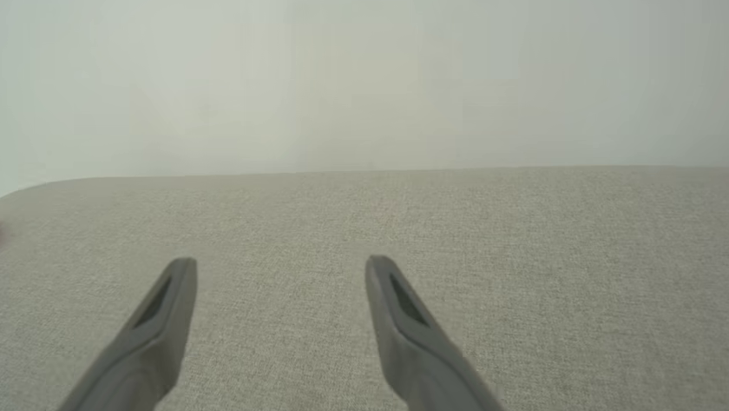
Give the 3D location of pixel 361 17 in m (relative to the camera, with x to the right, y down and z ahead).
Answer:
(-0.005, -0.204, 0.474)

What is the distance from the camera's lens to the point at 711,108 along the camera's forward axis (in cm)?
45.7

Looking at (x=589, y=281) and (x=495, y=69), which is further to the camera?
(x=495, y=69)

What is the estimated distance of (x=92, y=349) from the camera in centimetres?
21.3

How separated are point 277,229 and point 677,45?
411mm

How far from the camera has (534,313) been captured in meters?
0.215

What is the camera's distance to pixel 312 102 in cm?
53.1

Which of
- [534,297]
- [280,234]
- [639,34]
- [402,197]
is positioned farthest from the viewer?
[639,34]

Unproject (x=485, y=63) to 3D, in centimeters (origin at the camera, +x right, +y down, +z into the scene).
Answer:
(12.4, -14.8, 47.6)

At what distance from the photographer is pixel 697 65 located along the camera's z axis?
1.452ft

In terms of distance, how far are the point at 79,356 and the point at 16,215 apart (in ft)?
0.956

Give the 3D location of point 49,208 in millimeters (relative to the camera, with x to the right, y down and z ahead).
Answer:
(-325, 3, 393)

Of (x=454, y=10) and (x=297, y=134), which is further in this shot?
(x=297, y=134)

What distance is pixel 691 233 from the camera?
0.855 ft

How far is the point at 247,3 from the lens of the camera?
487 millimetres

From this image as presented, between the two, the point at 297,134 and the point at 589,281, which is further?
the point at 297,134

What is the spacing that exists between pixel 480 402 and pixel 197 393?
0.161 metres

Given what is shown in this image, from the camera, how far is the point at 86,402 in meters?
0.059

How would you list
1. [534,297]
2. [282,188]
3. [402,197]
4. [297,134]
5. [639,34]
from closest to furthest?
[534,297] < [402,197] < [282,188] < [639,34] < [297,134]

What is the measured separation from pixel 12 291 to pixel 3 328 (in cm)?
4.4

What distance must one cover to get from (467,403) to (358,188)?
291 mm

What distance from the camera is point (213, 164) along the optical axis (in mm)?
605

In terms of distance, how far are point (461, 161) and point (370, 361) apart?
0.376m
